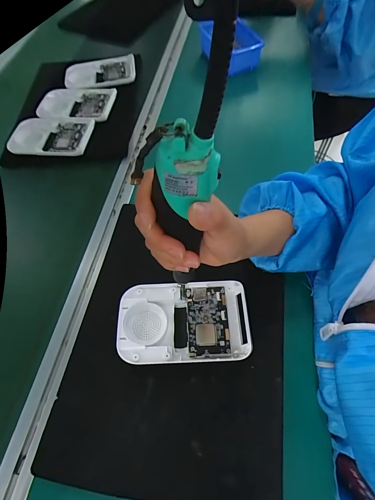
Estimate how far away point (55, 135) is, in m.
0.517
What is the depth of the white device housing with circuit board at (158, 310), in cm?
34.3
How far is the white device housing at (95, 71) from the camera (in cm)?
59.9
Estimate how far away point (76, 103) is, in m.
0.556
